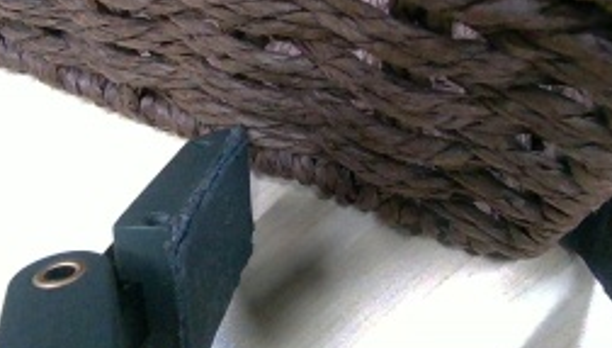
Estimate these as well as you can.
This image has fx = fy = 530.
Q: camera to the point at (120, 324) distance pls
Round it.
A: 0.06 m
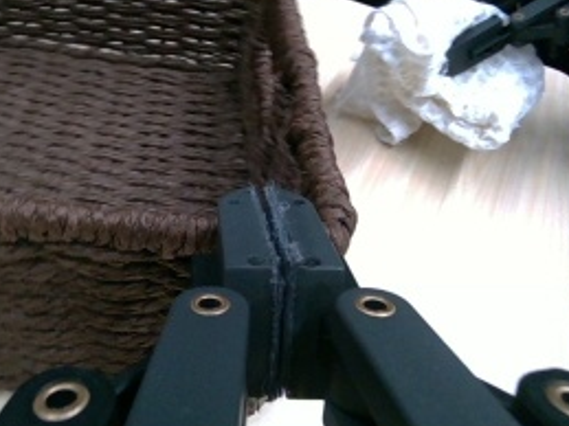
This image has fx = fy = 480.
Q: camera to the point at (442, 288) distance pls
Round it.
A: 0.28 m
